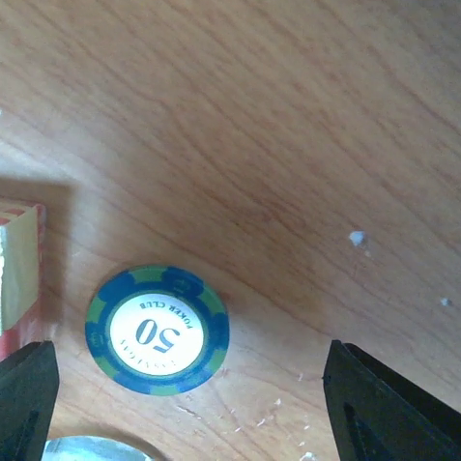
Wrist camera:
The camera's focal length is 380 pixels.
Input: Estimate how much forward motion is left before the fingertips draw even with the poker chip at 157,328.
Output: 11 mm
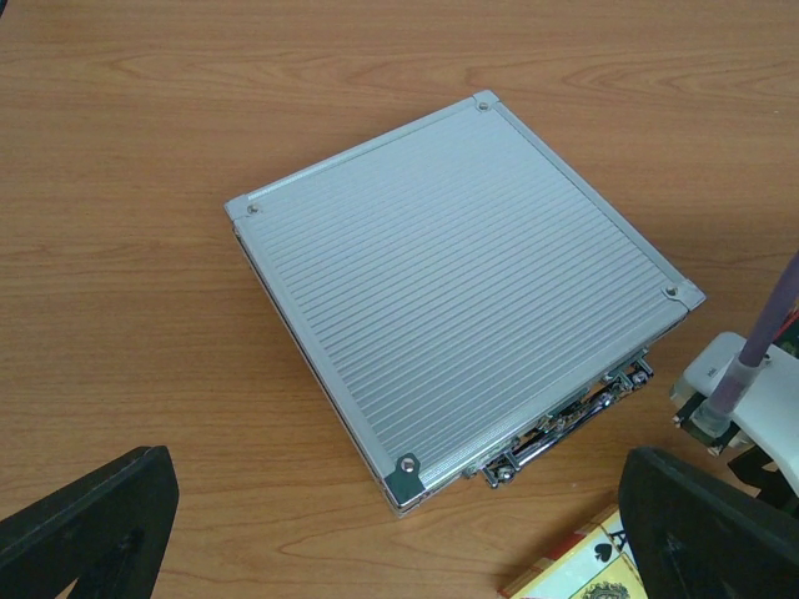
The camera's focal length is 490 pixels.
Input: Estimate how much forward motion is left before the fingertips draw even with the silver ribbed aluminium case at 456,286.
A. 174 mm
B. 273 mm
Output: A.
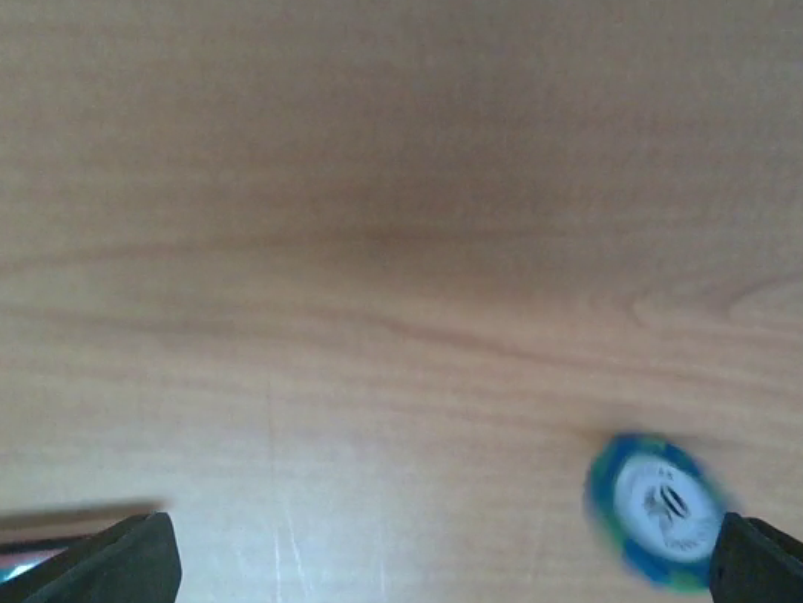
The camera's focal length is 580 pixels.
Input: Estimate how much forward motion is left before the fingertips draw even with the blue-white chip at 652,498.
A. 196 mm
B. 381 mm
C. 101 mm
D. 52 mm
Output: D.
